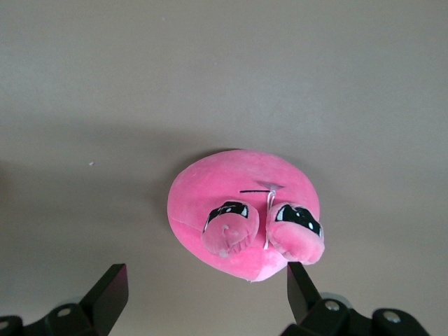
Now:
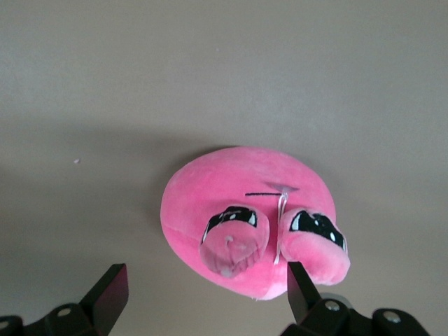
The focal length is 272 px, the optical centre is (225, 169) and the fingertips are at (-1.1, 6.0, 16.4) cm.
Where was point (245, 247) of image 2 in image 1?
[238, 234]
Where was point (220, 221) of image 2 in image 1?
[218, 214]
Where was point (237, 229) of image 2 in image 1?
[232, 220]
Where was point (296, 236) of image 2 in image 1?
[280, 225]
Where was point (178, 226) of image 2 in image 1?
[183, 219]
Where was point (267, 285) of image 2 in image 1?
[259, 268]
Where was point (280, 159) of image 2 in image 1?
[270, 160]
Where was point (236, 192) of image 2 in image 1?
[232, 189]
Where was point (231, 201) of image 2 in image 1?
[227, 198]
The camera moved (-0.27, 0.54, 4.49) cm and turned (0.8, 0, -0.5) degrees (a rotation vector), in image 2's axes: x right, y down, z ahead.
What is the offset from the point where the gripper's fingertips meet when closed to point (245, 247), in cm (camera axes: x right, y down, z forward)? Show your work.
In image 1: (238, 234)
Lens distortion: small
Without the rotation = (238, 234) rotated by (-0.8, 0, 0.5) degrees = (237, 238)
Parallax in y = 238 − 247 = -9 px, too small to triangulate
Estimated depth ≈ 17.5 cm
Right of the camera = (x − centre x) × depth / focal length = (245 − 225) × 17.5 / 272 = 1.3 cm
Down from the camera = (y − centre y) × depth / focal length = (247 − 169) × 17.5 / 272 = 5.0 cm
From the fingertips = (right, down, depth) − fingertips = (1.3, 5.0, 17.5) − (-1.1, 6.0, 16.4) = (2.4, -1.0, 1.1) cm
Between the fingers? maybe
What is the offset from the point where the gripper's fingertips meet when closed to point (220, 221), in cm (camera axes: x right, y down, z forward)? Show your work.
In image 1: (218, 214)
Lens distortion: small
Without the rotation = (218, 214) rotated by (-0.8, 0, 0.5) degrees = (218, 218)
Parallax in y = 218 − 221 = -3 px, too small to triangulate
Estimated depth ≈ 19.5 cm
Right of the camera = (x − centre x) × depth / focal length = (220 − 225) × 19.5 / 272 = -0.4 cm
Down from the camera = (y − centre y) × depth / focal length = (221 − 169) × 19.5 / 272 = 3.7 cm
From the fingertips = (right, down, depth) − fingertips = (-0.4, 3.7, 19.5) − (-1.1, 6.0, 16.4) = (0.7, -2.3, 3.1) cm
Between the fingers? no
